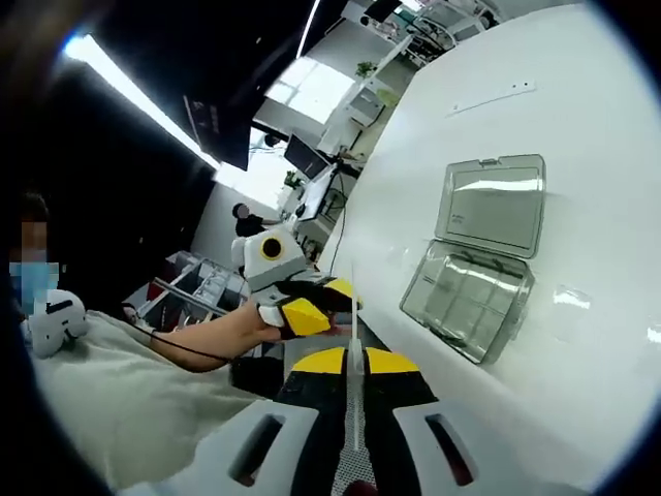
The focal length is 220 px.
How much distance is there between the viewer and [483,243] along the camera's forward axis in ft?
0.777

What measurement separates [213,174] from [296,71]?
2955 mm

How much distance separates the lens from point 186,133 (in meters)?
1.699

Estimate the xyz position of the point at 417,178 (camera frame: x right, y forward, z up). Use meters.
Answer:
(0.175, 0.502, 0.185)

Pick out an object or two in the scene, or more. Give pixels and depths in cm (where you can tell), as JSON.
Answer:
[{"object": "box", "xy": [471, 269], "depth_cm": 27.6}, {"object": "bench", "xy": [578, 155]}, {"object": "divider", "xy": [353, 340]}]

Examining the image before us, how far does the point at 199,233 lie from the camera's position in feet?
12.268

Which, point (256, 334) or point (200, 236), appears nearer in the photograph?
point (256, 334)

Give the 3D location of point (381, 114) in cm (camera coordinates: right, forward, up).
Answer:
(70.9, 383.2, 287.1)

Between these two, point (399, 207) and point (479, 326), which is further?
point (399, 207)

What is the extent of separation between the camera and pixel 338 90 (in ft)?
13.015

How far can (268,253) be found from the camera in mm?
245

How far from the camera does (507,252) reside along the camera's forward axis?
20.1cm

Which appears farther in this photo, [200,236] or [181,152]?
[200,236]

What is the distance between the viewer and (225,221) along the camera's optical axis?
384.9 centimetres

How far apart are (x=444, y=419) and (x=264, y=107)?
5.104m

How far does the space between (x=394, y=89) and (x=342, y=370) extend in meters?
4.189

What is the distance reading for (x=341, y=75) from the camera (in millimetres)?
3848

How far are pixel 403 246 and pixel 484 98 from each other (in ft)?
1.404
